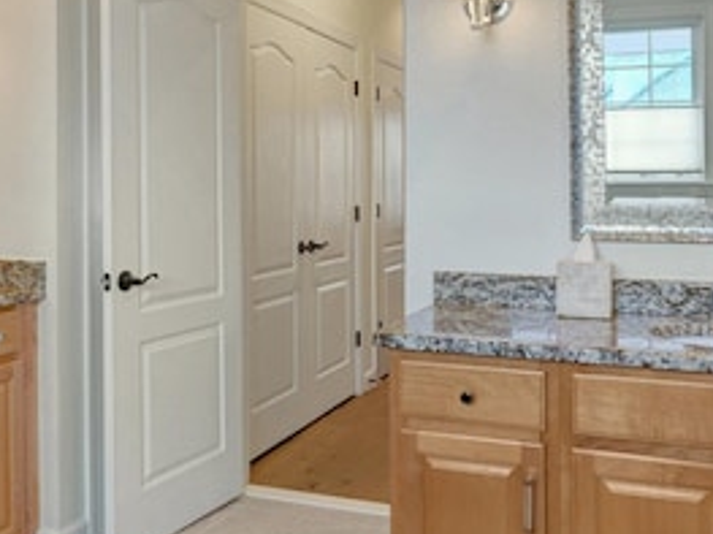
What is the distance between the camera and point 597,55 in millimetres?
2217

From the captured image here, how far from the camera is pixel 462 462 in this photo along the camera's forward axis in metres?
1.94

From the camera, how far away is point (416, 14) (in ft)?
7.89

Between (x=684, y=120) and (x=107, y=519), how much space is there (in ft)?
7.24

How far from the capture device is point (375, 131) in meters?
5.07

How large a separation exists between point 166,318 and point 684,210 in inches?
70.8

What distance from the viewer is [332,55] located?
440 cm

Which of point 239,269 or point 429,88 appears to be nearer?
point 429,88

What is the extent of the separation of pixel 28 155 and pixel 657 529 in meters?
2.23

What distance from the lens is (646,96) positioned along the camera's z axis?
2.18m

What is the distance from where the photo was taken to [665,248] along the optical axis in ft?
7.24

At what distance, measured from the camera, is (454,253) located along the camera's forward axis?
2.41 metres

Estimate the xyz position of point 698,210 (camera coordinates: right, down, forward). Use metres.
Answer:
(0.92, -0.16, 2.17)

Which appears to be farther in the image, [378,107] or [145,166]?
[378,107]

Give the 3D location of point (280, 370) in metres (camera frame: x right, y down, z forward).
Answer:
(-0.38, 0.50, 4.09)

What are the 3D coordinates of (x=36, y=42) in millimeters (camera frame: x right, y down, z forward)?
(-1096, -776, 2707)

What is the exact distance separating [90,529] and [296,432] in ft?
4.77

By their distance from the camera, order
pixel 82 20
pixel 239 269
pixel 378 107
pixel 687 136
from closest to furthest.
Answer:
pixel 687 136 → pixel 82 20 → pixel 239 269 → pixel 378 107

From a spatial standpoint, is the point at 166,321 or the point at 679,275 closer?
the point at 679,275

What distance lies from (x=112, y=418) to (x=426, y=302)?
1.15 metres

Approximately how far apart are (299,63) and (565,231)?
86.6 inches

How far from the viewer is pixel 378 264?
208 inches

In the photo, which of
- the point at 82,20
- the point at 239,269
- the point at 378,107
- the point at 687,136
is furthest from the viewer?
the point at 378,107
